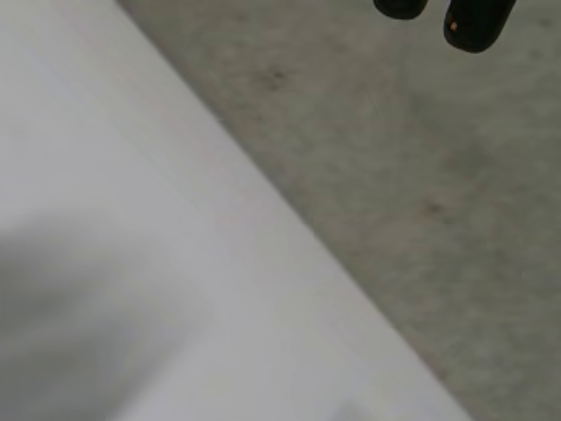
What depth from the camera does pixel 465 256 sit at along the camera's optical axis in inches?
25.14

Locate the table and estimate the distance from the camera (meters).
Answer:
[98,360], 0.262 meters

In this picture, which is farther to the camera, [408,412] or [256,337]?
[408,412]

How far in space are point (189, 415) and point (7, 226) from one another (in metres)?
0.117

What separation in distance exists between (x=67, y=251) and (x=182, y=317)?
7.5cm

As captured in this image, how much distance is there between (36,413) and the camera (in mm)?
217

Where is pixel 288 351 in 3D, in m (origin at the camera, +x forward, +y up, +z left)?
(0.417, -0.090, -0.004)

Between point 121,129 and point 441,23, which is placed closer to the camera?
point 121,129

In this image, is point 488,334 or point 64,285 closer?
point 64,285

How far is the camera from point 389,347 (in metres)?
0.605

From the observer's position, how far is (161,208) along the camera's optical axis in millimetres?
406

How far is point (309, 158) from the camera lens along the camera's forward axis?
0.653 m

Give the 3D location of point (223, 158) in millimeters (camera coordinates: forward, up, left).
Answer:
(593, 48, 53)

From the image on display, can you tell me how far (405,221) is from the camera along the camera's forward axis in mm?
645

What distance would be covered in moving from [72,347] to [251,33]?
45.8 cm

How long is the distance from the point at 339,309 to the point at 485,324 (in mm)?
170

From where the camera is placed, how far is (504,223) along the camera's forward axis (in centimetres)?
62.5

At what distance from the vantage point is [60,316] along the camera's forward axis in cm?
26.1
